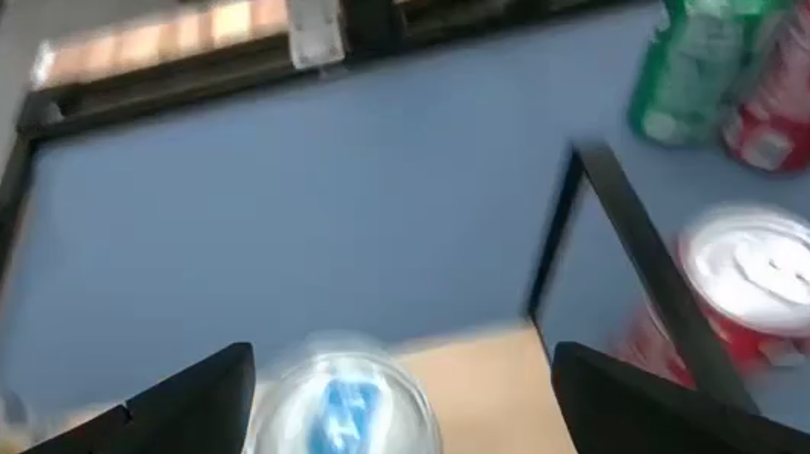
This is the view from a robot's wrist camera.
To reach the horizontal middle of the picture, the green can at [711, 44] must slide left.
To line up with the red can at [783, 127], the gripper should sidestep right.
